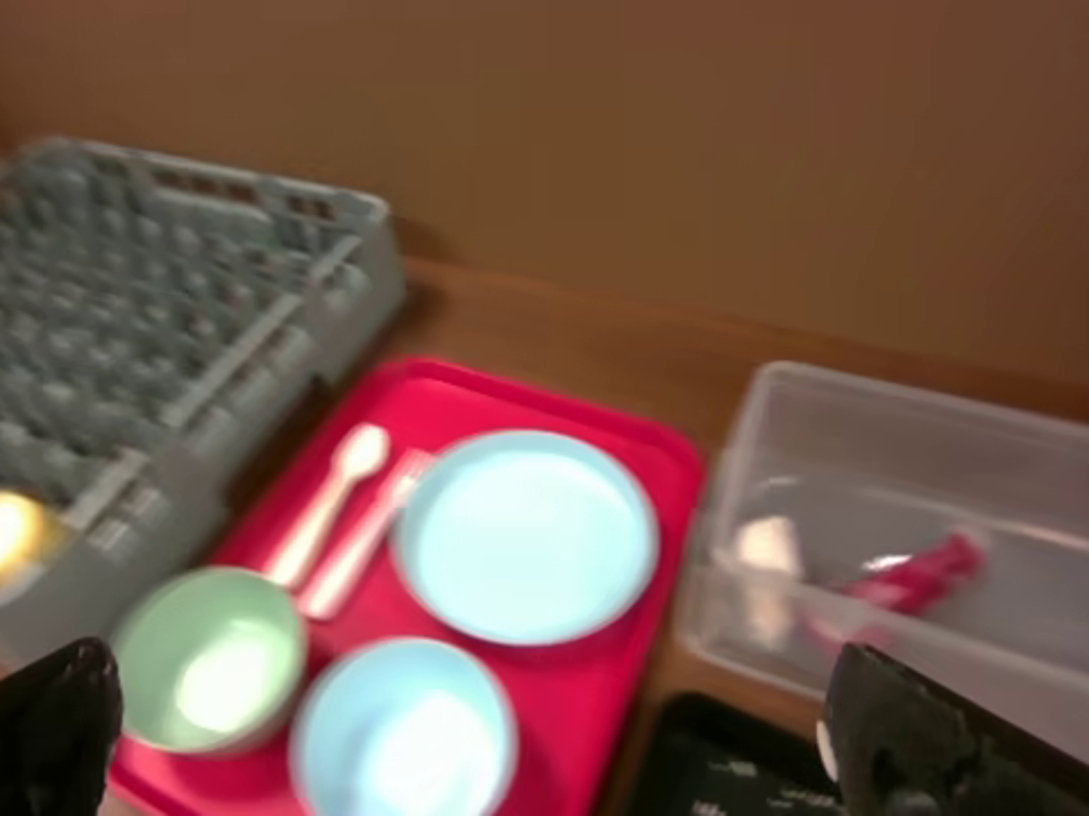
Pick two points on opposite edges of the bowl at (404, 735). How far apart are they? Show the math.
Real size ≈ 12.6 cm
Opposite edges: (296, 727), (516, 727)
Size in the image = 516 - 296 = 220 px
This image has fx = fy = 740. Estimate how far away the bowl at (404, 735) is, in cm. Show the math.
Distance = focal length * real size / size in the image = 740 * 12.6 / 220 = 42.4 cm
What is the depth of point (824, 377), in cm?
49.9
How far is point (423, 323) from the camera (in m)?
0.733
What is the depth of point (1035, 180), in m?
0.525
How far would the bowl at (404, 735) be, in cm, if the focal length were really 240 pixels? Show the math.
Distance = focal length * real size / size in the image = 240 * 12.6 / 220 = 13.7 cm
